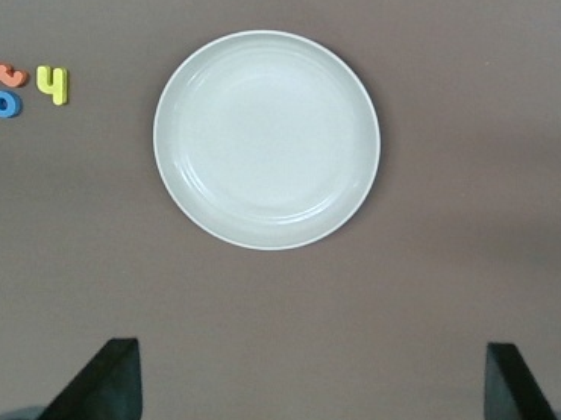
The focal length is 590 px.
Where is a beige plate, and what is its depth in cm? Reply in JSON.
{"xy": [267, 141], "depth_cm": 53.4}
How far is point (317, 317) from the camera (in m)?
0.581
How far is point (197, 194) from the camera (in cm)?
54.1
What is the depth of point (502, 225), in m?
0.554
